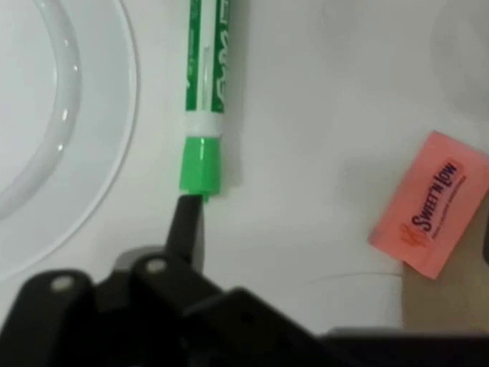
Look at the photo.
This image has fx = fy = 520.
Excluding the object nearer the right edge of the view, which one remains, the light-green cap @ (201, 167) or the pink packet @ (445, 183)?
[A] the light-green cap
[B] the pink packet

A

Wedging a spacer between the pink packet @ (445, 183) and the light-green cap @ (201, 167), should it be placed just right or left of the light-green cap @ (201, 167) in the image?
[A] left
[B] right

B

